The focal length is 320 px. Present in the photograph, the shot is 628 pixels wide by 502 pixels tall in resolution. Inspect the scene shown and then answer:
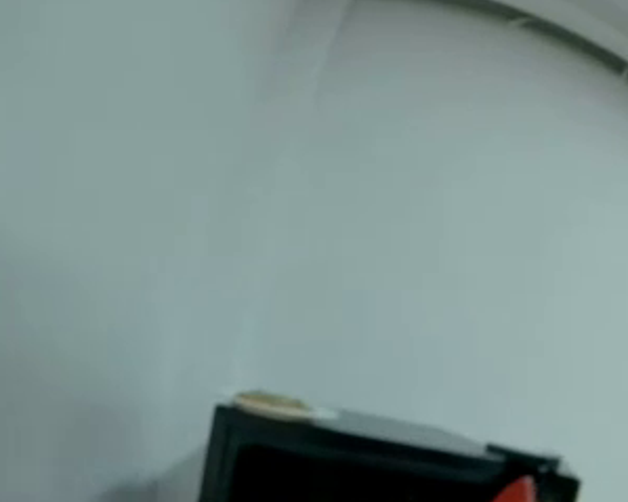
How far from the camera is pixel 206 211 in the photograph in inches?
31.41

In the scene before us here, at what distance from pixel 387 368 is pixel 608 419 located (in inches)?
26.26

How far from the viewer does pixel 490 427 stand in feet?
1.963

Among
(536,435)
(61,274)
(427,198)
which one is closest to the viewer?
(61,274)

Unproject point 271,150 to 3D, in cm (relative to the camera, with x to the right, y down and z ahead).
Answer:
(-11.6, -28.1, 91.3)

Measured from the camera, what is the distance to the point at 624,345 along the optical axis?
0.650 m

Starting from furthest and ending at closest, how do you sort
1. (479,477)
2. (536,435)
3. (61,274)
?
(536,435) > (61,274) > (479,477)

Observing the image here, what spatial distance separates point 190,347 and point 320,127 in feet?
2.338

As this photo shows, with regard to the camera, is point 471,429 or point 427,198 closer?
point 471,429

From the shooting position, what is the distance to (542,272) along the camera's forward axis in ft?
2.473

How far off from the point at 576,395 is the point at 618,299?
345 millimetres

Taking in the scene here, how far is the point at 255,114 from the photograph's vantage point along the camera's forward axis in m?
0.969

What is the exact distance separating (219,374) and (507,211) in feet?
2.878

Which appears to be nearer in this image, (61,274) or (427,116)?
(61,274)

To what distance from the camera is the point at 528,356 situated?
2.177ft

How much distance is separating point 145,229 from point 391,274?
1.792ft

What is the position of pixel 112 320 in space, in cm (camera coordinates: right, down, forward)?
(-35.3, 10.0, 50.5)

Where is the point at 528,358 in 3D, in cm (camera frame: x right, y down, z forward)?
(54.2, 23.9, 66.1)

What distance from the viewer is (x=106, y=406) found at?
1.551ft

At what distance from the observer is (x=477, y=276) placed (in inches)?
29.83

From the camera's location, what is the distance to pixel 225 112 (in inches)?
32.21

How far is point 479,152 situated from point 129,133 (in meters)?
0.893

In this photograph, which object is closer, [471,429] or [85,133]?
[85,133]
